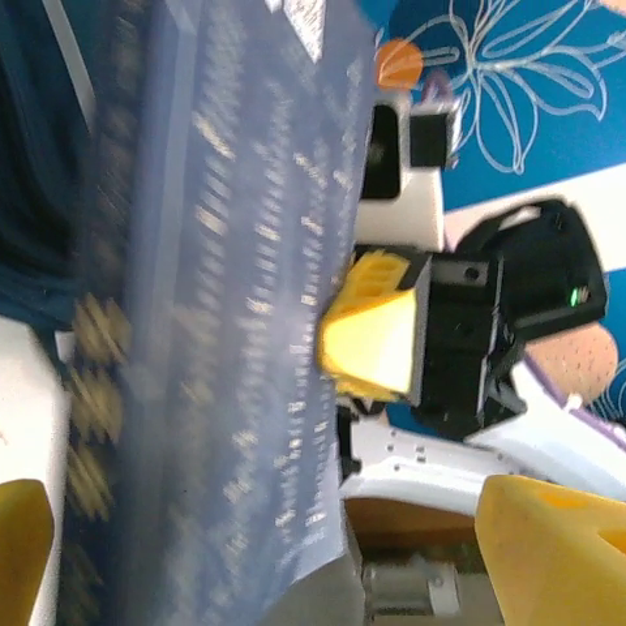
Prompt: Gripper aimed at the blurred cover at (230, 327), within 0.41 inches?
[a] No [b] Yes
Response: [a] No

Prompt: How far does the TCP still need to travel forward to reach the level of the blurred cover at (230, 327)? Round it.
Response: 1 inch

